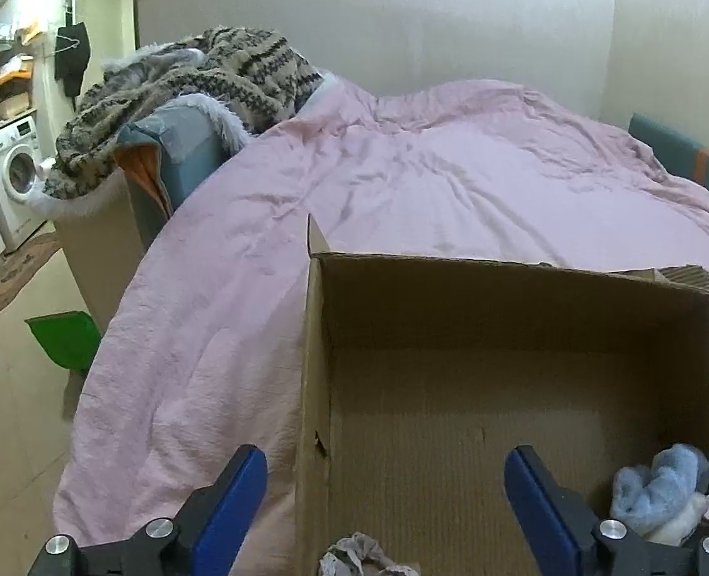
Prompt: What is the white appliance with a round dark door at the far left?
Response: It is a front-loading washing machine.

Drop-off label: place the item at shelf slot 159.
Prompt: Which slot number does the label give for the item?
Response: Slot 159

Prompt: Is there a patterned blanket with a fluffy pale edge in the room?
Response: Yes, there is one draped over the end of the bed.

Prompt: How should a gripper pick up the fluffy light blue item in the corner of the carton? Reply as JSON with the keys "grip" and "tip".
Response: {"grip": "gentle pinch on a raised fold", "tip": "lift it straight up so it clears the carton walls"}

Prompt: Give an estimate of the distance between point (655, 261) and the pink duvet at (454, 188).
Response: about 0.42 m

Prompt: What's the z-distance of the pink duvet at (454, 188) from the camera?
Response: about 0.77 m

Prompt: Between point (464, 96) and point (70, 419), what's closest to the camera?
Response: point (70, 419)

